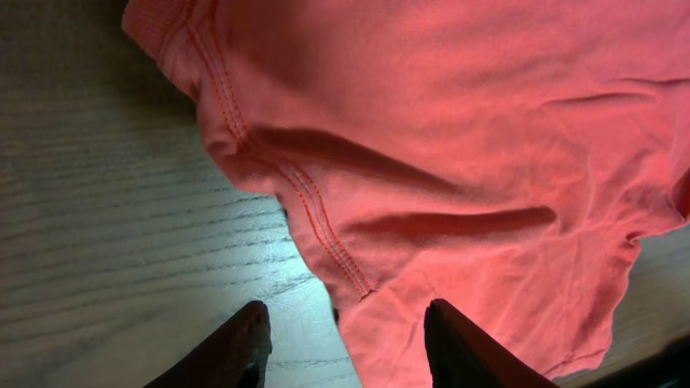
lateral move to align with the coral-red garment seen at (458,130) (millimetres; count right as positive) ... 56
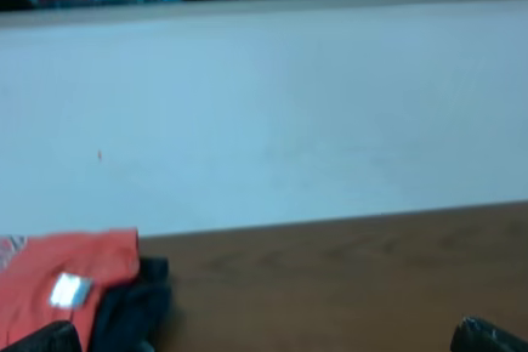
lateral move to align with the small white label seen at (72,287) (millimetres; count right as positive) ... -195
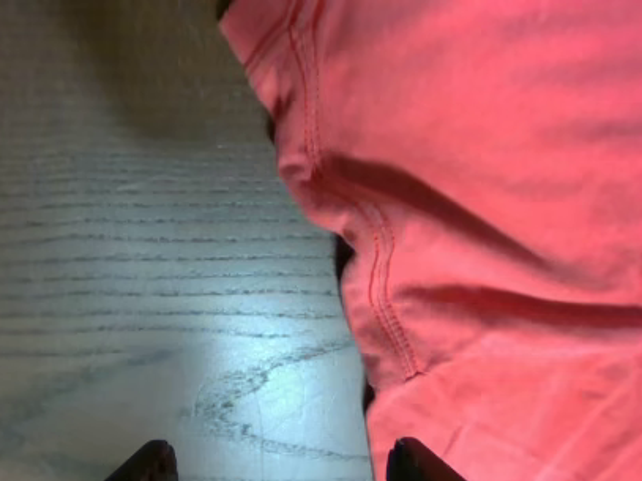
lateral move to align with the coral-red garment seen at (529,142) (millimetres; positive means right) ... 93
